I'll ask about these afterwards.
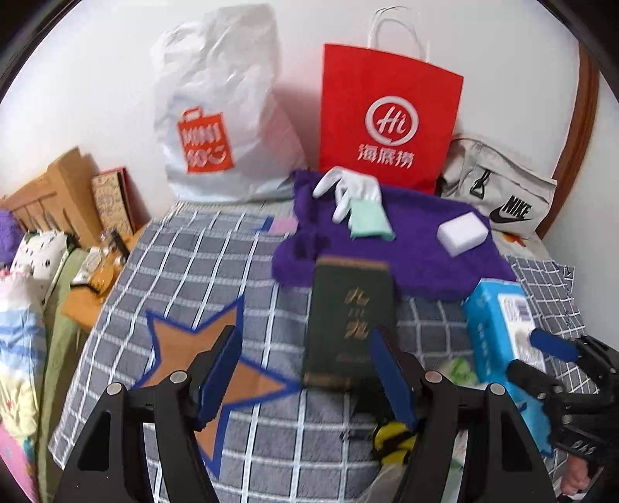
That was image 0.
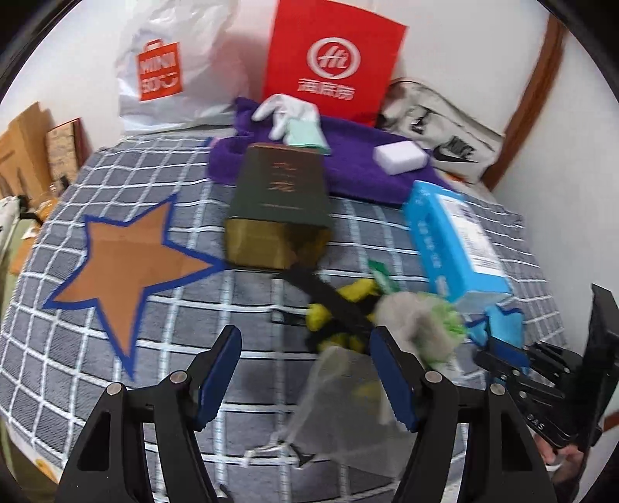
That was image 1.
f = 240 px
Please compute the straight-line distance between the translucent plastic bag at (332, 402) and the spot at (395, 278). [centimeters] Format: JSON {"answer_cm": 14.0}
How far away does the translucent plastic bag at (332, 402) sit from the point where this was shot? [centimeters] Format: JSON {"answer_cm": 15.5}
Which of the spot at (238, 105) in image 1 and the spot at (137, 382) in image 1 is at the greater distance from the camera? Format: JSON {"answer": "spot at (238, 105) in image 1"}
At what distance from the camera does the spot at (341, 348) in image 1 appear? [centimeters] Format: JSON {"answer_cm": 14.9}
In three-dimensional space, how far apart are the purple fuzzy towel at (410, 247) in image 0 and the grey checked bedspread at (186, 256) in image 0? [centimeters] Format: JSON {"answer_cm": 33.2}
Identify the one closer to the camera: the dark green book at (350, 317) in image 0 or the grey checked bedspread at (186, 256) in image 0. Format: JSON {"answer": "dark green book"}
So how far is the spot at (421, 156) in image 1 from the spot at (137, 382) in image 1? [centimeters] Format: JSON {"answer_cm": 47.8}
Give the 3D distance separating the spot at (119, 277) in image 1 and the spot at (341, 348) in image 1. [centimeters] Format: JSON {"answer_cm": 19.9}
